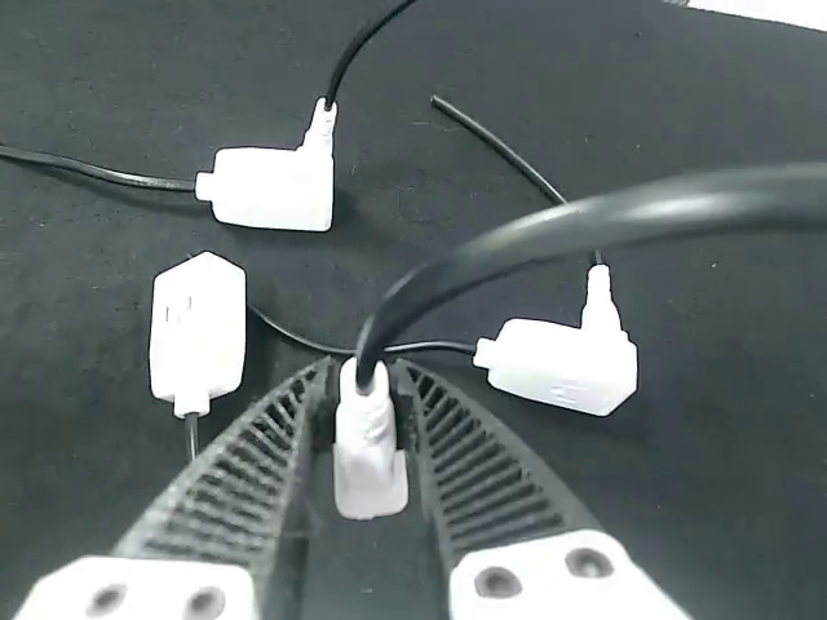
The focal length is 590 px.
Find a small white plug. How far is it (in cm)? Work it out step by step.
Position in the image: (367, 452)
Opposite edges: (334, 440), (395, 437)
Size in the image = √((395 - 334)² + (440 - 437)²) = 61 px
True size ≈ 1.2 cm
Distance from the camera = focal length · true size / size in the image = 590 · 1.2 / 61 = 11.6 cm
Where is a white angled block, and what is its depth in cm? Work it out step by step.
Position in the image: (562, 366)
Opposite edges: (543, 320), (604, 417)
Size in the image = √((604 - 543)² + (417 - 320)²) = 115 px
True size ≈ 4.3 cm
Distance from the camera = focal length · true size / size in the image = 590 · 4.3 / 115 = 22.1 cm
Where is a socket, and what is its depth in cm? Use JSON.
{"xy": [197, 323], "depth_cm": 20.3}
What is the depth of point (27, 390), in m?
0.211
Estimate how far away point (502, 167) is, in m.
0.281
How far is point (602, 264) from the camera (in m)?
0.259
